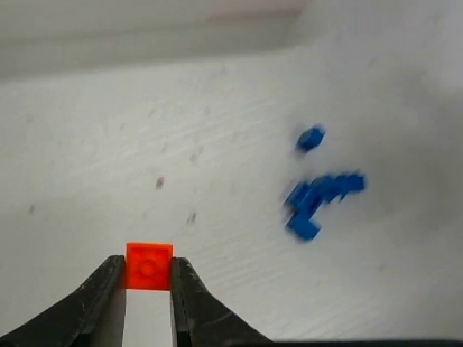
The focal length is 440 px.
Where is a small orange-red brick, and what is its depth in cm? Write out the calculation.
Position in the image: (147, 264)
Edges: (147, 288), (149, 243)
Apparent size = sqrt((149 - 147)^2 + (288 - 243)^2) = 45 px
True size ≈ 1.6 cm
Distance from the camera = focal length * true size / apparent size = 440 * 1.6 / 45 = 15.6 cm
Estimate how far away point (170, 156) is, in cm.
24.7
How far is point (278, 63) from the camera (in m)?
0.265
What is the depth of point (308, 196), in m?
0.251
